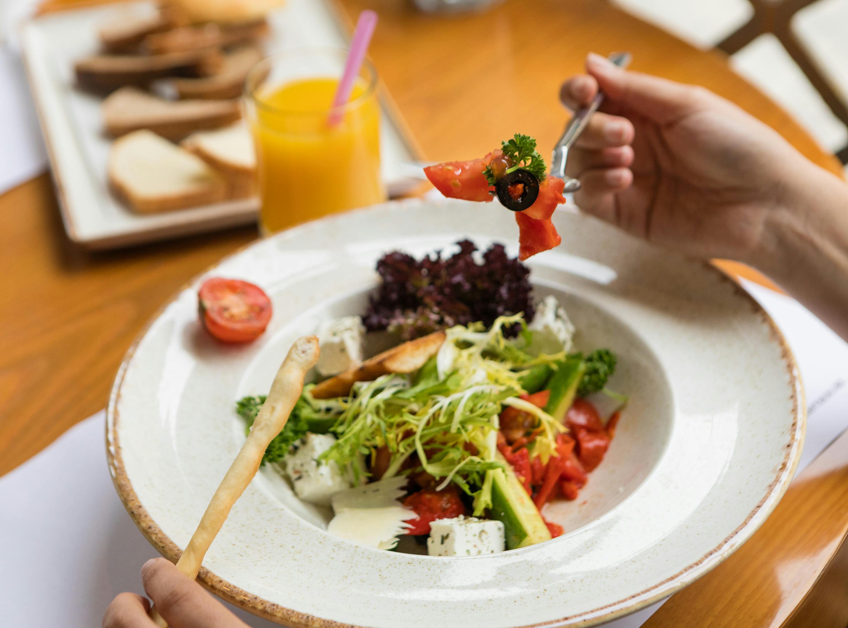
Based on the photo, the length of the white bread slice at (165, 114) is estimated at 93 millimetres.
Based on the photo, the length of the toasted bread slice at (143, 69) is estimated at 103 millimetres.
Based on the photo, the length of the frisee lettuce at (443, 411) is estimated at 122 millimetres.
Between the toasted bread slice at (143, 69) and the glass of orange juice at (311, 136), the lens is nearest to the glass of orange juice.
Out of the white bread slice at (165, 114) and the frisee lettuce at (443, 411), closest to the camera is the frisee lettuce.
